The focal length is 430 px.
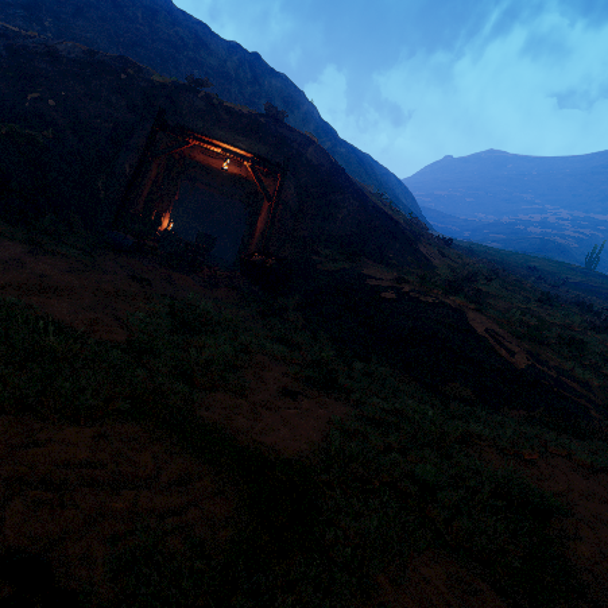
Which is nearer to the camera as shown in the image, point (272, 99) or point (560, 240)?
point (272, 99)

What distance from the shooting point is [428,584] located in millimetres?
2601

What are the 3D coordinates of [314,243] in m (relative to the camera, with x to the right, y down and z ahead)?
(0.35, -2.46, 17.98)

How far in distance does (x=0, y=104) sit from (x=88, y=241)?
7.24 metres

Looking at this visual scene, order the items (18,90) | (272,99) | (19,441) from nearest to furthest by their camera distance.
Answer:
(19,441), (18,90), (272,99)

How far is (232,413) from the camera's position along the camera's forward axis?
13.5 feet

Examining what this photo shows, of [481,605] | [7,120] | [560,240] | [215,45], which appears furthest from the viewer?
[560,240]

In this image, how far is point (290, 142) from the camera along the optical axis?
67.9ft

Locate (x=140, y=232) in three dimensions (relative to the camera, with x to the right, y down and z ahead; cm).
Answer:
(-591, -256, 1508)

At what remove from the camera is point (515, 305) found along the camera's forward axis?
16277mm

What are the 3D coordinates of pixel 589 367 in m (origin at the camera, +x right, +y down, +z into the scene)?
(7.24, 1.66, 11.87)

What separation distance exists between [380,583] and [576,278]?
52.1 meters

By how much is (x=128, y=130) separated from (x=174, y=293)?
10483 millimetres

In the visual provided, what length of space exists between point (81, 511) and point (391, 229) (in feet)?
64.0

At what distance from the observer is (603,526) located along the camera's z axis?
465cm

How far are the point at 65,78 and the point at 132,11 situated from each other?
26426 millimetres

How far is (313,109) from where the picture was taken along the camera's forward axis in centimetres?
5770

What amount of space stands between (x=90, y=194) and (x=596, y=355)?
1708 centimetres

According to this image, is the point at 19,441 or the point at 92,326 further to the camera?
the point at 92,326

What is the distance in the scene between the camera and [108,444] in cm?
264

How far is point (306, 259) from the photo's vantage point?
16.8 metres

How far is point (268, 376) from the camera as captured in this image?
20.8ft

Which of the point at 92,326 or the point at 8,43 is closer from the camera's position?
the point at 92,326
